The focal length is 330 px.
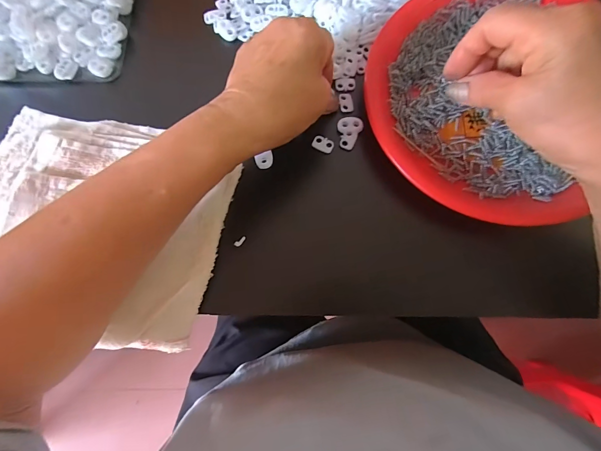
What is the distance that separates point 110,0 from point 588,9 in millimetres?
383

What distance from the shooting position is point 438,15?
0.31 metres

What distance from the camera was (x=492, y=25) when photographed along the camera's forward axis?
0.673 ft

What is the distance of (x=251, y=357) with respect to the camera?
1.370ft

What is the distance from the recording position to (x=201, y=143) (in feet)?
0.66

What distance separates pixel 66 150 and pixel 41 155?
0.077 feet

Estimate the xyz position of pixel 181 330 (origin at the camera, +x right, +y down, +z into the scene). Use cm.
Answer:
(-9.0, 8.0, 25.2)

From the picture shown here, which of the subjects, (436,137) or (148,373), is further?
(148,373)

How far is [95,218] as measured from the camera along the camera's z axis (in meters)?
0.18

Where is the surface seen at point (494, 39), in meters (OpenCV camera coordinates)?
(0.122, -0.116, 0.208)

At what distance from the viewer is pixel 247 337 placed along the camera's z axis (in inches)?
16.55

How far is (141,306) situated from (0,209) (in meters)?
0.14

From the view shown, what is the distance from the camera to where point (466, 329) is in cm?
46.5

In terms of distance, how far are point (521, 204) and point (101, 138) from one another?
0.35 m

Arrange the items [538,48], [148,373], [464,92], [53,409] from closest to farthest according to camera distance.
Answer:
1. [538,48]
2. [464,92]
3. [53,409]
4. [148,373]

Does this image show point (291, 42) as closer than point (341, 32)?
Yes

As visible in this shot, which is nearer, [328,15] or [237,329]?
[328,15]

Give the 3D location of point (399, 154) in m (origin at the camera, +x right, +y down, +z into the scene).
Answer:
(0.081, -0.058, 0.272)

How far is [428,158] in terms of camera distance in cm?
28.3

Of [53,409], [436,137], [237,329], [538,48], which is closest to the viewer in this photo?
[538,48]

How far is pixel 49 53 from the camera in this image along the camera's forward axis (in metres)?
0.32

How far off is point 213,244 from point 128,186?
87mm

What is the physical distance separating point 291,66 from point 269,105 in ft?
0.10
